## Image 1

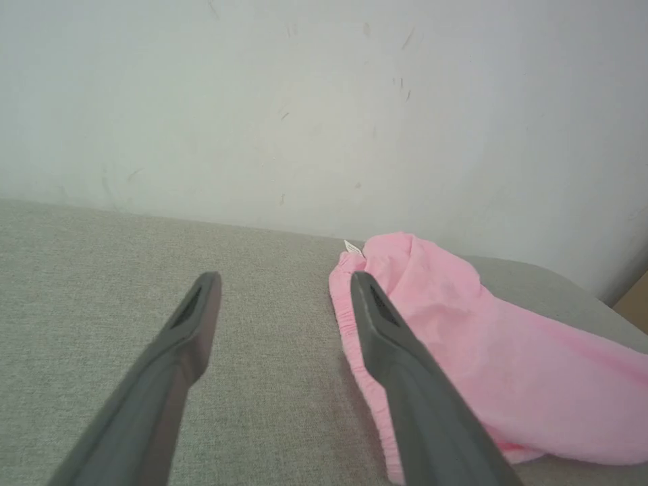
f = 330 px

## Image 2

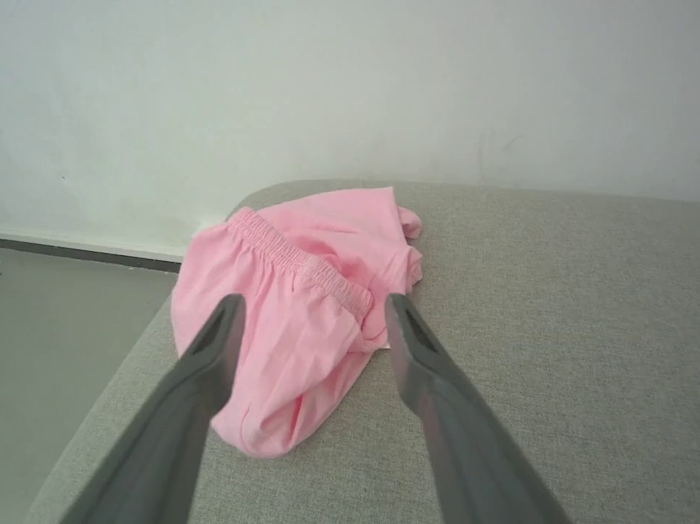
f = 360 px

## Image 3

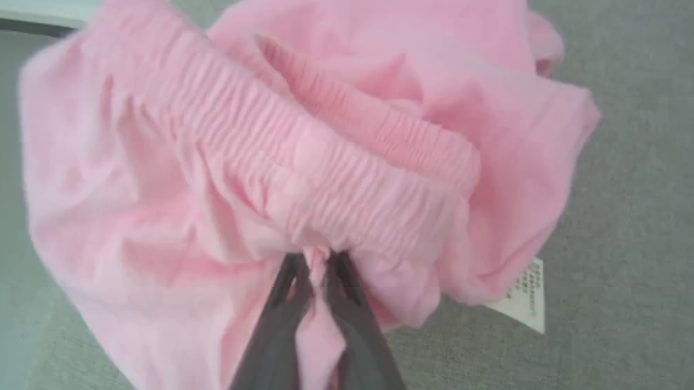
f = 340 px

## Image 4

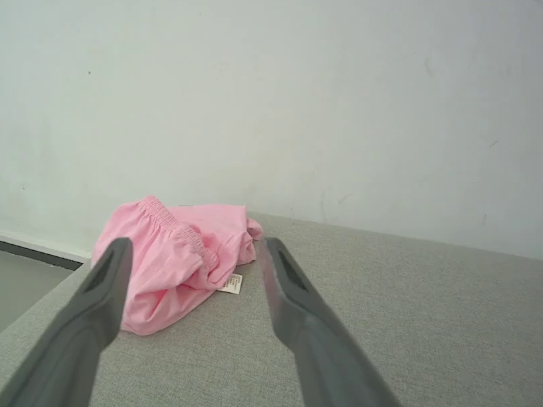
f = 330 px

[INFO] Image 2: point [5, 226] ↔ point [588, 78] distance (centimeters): 133.3
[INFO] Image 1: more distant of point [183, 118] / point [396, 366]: point [183, 118]
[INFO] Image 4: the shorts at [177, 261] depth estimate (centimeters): 29.6
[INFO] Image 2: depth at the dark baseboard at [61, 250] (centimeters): 95.5
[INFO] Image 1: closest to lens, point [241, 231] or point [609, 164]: point [241, 231]
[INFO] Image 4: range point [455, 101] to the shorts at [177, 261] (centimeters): 49.2
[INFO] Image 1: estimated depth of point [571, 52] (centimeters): 54.4
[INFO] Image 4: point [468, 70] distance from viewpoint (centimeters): 53.4
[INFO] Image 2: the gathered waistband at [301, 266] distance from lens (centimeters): 22.2
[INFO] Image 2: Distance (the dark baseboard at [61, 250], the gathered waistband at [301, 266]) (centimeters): 107.2
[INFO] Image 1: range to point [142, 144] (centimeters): 44.0
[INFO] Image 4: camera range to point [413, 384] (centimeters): 27.1
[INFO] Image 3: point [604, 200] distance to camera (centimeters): 19.3
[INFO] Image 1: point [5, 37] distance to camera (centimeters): 33.2
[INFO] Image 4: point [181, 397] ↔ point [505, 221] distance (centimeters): 59.7
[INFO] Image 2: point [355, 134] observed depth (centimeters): 53.6
